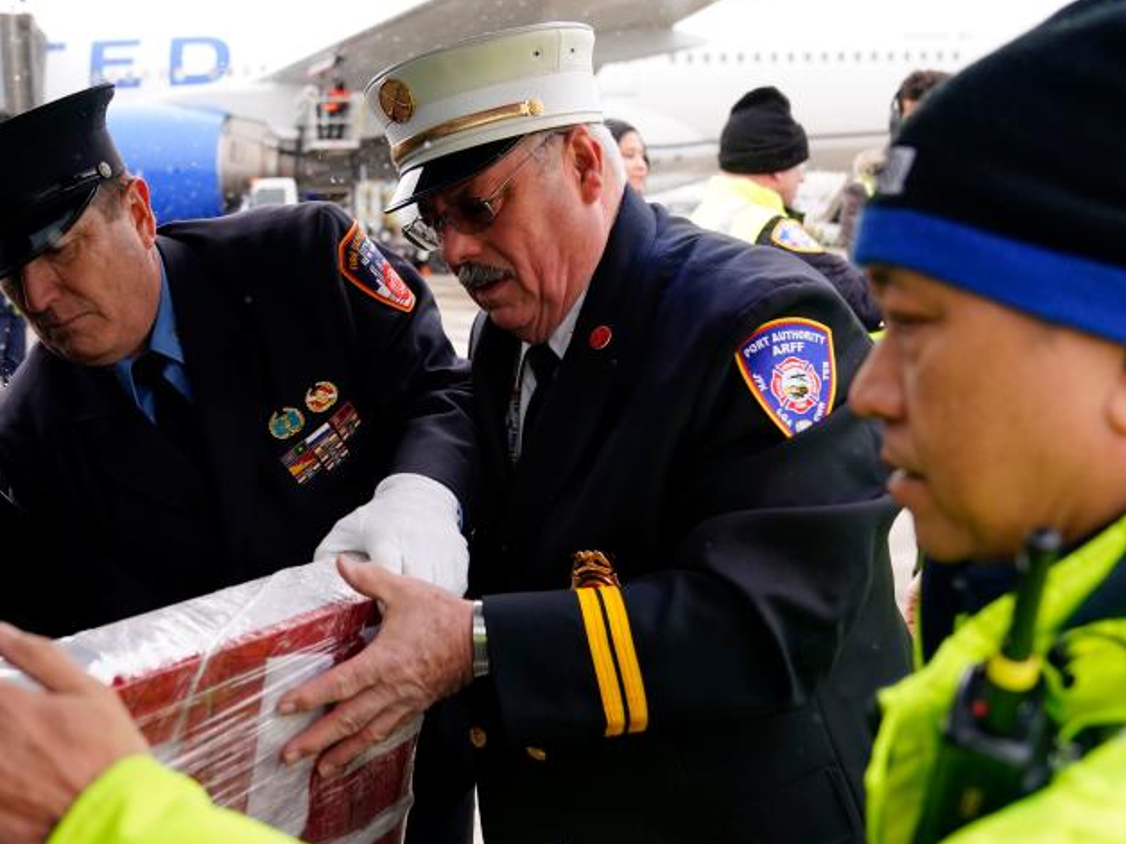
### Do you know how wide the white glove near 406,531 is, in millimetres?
Around 122 mm across.

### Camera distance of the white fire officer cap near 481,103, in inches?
About 55.8 in from the camera.

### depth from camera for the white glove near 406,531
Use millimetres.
The depth is 1326 mm.

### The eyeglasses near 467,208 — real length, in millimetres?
It's 183 mm long.

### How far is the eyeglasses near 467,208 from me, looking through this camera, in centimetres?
About 141.4 cm.

